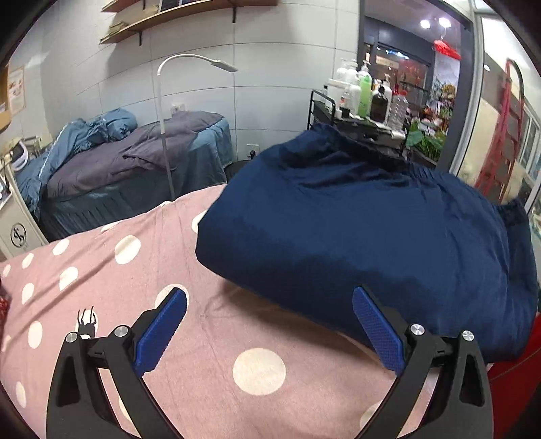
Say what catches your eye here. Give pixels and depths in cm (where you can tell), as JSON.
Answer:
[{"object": "white floor lamp", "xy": [160, 101]}, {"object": "folded navy blue garment", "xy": [365, 230], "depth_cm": 20.7}, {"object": "pink polka-dot cover", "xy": [142, 287], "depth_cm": 31.9}]

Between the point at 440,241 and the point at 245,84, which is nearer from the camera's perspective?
the point at 440,241

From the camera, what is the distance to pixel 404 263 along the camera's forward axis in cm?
16.8

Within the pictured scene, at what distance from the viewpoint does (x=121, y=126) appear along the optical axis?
3.289 feet

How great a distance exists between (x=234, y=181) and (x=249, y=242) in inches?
3.70

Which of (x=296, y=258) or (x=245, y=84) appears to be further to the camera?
(x=245, y=84)

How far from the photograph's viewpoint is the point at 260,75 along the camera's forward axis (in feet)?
3.232

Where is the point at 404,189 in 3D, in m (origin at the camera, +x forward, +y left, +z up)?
(0.248, -0.189, 0.053)

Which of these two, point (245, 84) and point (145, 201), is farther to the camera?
point (245, 84)

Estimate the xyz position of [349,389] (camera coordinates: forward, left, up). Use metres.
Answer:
(0.189, -0.099, -0.206)

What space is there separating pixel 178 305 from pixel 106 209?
41.89 inches

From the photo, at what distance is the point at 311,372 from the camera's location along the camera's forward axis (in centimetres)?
21.4

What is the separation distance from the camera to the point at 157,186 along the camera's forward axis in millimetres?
758

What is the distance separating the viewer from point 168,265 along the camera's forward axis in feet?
1.174

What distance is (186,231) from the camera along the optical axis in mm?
415

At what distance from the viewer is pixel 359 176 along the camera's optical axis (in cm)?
28.0

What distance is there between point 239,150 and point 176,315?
4.523 feet

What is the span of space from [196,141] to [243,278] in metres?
0.717
